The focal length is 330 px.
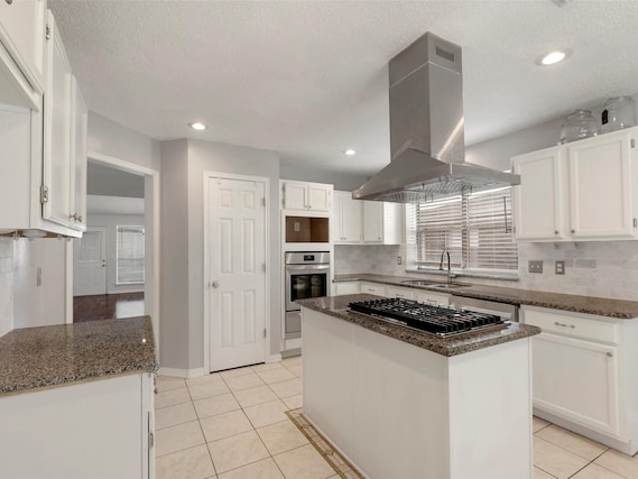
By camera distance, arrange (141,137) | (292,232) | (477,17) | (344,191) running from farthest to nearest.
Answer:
(344,191)
(292,232)
(141,137)
(477,17)

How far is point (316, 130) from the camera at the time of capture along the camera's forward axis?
316 cm

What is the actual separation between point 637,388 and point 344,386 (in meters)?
1.89

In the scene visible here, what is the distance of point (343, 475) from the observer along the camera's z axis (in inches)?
73.4

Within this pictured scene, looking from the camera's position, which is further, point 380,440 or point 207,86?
point 207,86

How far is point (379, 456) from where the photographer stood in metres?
1.72

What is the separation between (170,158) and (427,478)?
3.36 meters

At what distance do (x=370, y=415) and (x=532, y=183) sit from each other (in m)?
2.33

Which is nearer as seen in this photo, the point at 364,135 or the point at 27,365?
the point at 27,365

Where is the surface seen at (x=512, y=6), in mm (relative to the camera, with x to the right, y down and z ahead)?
(904, -1090, 1550)

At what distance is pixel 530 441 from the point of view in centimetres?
164

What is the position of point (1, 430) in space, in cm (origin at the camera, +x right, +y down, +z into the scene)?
(-106, 63, 106)

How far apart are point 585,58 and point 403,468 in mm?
2521

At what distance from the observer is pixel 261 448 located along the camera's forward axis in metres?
2.13

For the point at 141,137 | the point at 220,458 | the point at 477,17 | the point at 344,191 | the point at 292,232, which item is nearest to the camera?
the point at 477,17

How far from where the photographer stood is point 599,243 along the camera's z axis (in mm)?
2665

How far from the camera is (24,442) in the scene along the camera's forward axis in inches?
42.8

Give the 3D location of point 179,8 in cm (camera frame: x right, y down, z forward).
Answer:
(-66, -109, 152)

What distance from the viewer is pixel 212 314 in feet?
11.1

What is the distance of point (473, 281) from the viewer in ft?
11.9

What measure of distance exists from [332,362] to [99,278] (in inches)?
371

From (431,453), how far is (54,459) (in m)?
1.47

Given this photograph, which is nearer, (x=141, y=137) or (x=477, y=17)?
(x=477, y=17)
